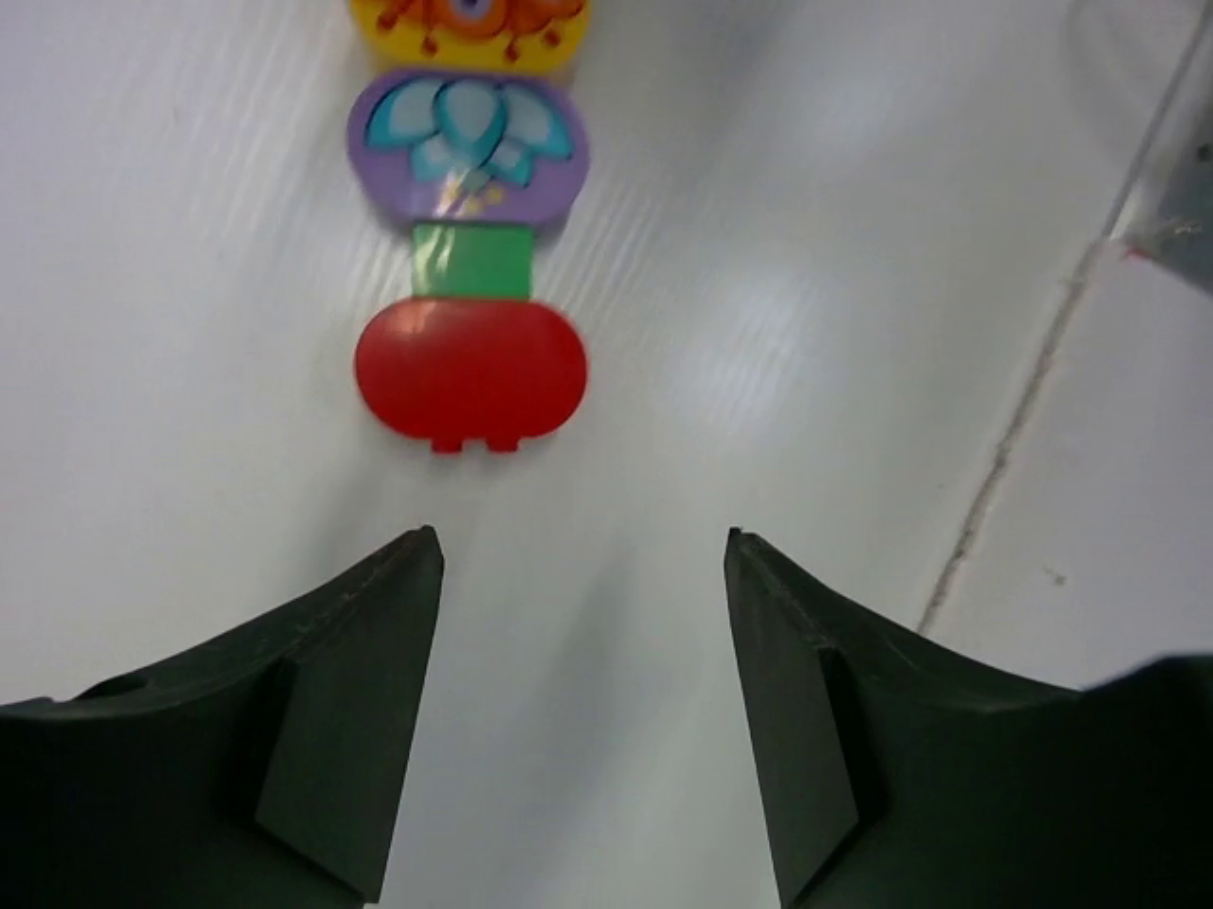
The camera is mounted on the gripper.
- the small green brick size along longest axis: 3 centimetres
- the small green brick width across: 2 centimetres
- the small green brick camera distance: 20 centimetres
- the pale blue lotus range from camera: 19 centimetres
